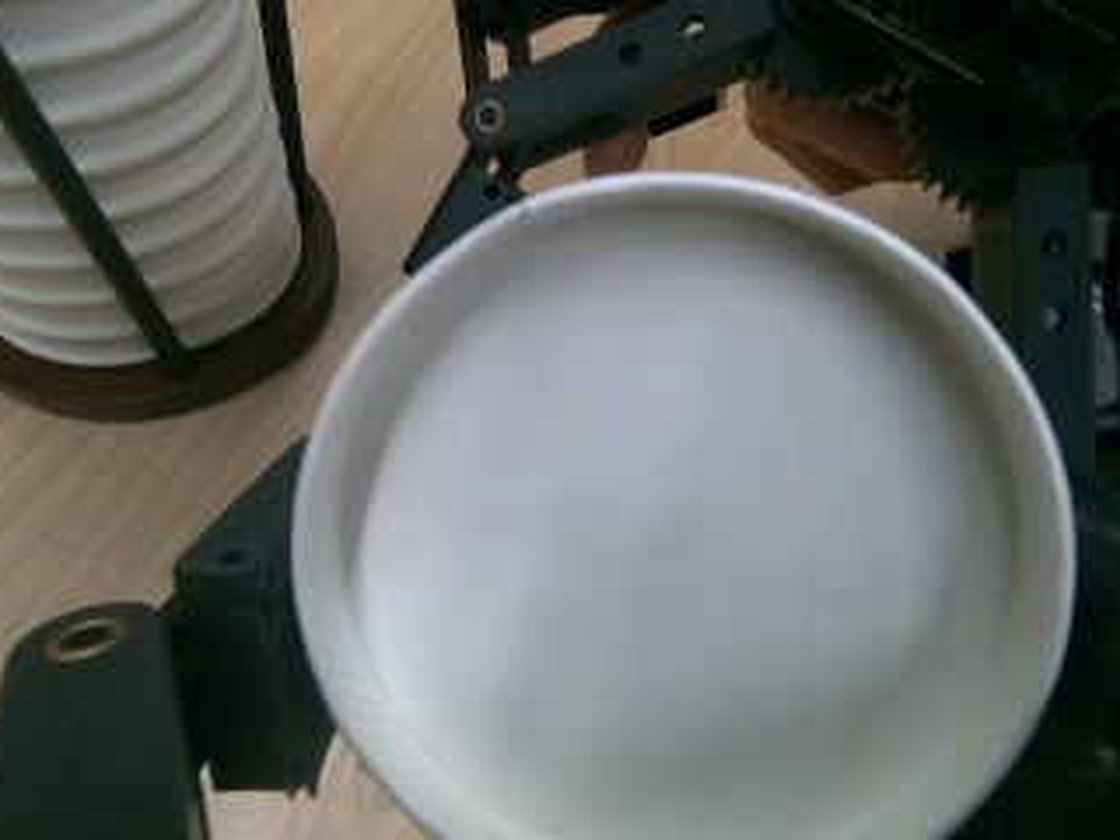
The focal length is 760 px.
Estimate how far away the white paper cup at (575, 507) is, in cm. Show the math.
Real size ≈ 6.7 cm
Endpoints: (299, 507), (1069, 507)
Size in pixels = 1069 - 299 = 770 px
Depth = focal length * real size / size in pixels = 760 * 6.7 / 770 = 6.6 cm
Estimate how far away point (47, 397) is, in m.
0.192
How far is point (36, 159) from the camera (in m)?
0.133
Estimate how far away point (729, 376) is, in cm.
6.9
